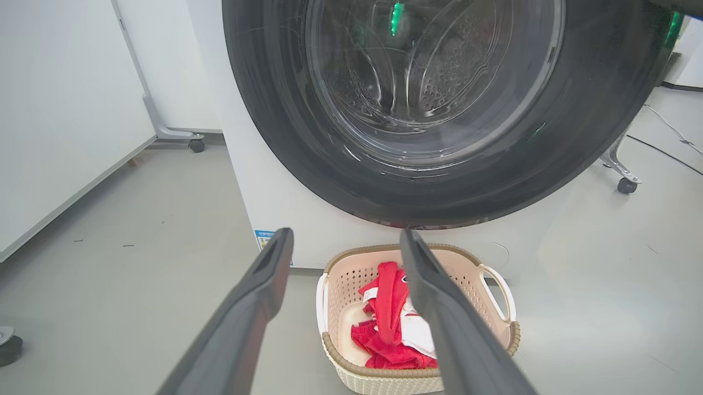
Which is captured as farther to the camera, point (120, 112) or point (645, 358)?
point (120, 112)

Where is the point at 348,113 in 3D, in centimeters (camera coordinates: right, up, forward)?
(-0.6, 14.7, 40.1)

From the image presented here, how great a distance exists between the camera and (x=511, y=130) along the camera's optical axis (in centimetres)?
36.6

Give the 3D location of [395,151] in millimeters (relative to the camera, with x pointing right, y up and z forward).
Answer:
(66, 92, 411)

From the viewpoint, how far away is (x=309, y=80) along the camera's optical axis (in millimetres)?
370

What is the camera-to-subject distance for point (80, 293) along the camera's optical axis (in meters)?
0.453

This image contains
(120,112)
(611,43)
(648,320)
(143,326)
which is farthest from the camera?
(120,112)

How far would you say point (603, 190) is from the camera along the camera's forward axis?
1065 mm

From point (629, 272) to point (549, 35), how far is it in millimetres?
805

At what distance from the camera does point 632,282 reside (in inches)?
27.78

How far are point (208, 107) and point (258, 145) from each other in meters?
0.721

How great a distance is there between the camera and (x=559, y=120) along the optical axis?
0.334 m

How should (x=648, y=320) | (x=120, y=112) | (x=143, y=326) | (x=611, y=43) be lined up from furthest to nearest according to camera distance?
(x=120, y=112)
(x=648, y=320)
(x=143, y=326)
(x=611, y=43)

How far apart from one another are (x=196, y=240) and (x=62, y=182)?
18.25 inches

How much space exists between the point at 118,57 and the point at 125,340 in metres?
0.916

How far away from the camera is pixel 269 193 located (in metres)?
0.499

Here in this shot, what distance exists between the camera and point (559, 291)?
64.5 centimetres

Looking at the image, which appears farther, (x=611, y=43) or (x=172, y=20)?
(x=172, y=20)

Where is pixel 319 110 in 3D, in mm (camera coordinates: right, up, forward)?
(-48, 147, 389)

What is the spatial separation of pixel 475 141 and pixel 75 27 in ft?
3.459

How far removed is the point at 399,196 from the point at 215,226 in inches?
17.73

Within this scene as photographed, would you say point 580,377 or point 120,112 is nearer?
point 580,377

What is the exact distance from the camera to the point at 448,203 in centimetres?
40.7
